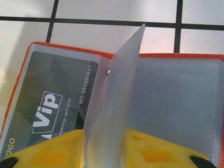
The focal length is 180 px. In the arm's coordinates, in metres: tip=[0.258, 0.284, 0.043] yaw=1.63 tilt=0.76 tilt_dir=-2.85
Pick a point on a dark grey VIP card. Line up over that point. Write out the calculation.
Dark grey VIP card: pixel (54, 98)
Where the gripper would land: (101, 139)
Error right in the image ≈ -0.038 m
Error up in the image ≈ 0.025 m
Image right, in the arm's axes = (cos(yaw), sin(yaw)) = (cos(1.63), sin(1.63)) = (-0.059, 0.998)
Image up, in the arm's axes = (-sin(yaw), cos(yaw)) = (-0.998, -0.059)
Move = error right × image right + error up × image up = -0.038 × (-0.059, 0.998) + 0.025 × (-0.998, -0.059) = (-0.023, -0.039) m
Target = tip + move = (0.258, 0.284) + (-0.023, -0.039) = (0.235, 0.245) m
Length of the move = √((-0.023)² + (-0.039)²) = 0.045 m
Lined up to begin with (within 0.02 m)? 0.045 ≥ 0.02, so no
